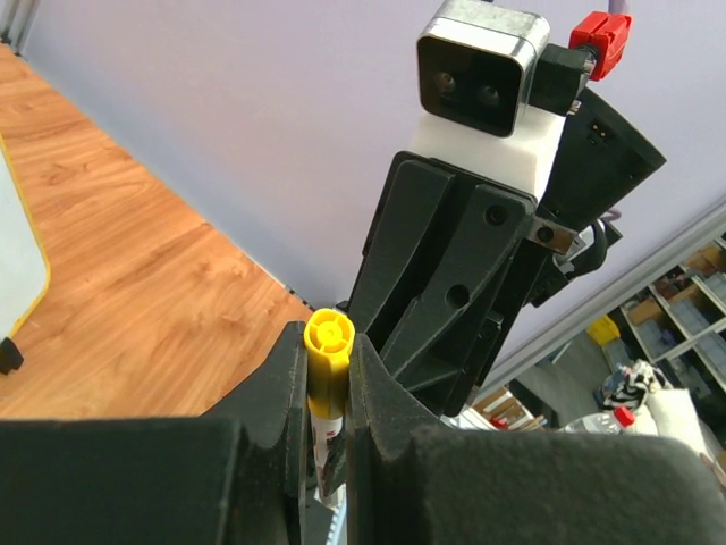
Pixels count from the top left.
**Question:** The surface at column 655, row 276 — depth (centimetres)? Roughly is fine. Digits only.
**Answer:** 74

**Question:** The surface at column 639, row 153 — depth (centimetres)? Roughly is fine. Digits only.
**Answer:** 23

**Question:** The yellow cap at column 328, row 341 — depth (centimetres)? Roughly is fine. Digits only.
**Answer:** 12

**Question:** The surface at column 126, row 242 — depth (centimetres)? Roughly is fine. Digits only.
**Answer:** 64

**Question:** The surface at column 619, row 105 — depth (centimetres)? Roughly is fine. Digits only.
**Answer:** 67

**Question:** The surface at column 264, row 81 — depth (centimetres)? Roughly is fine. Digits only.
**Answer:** 76

